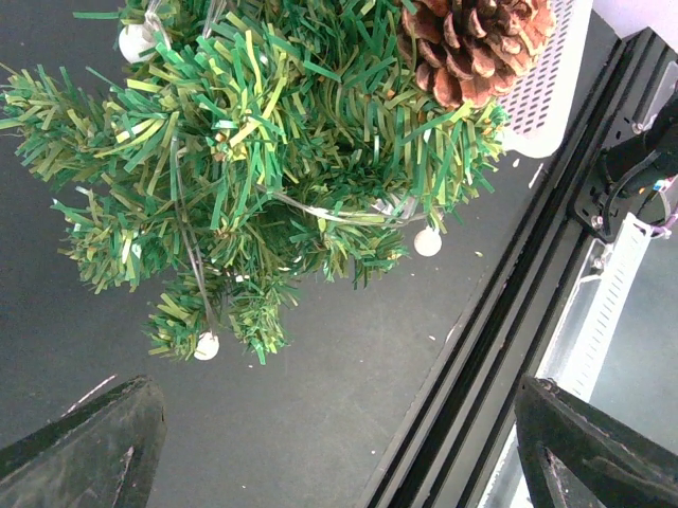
Splitting the image with a vertical line between the tree at (x=266, y=159) and the pine cone at (x=477, y=43), is the pine cone at (x=477, y=43) in the right or left part? right
If you traced a finger across the picture starting from its left side, would it hit the pine cone at (x=477, y=43) after the tree at (x=266, y=159)? yes
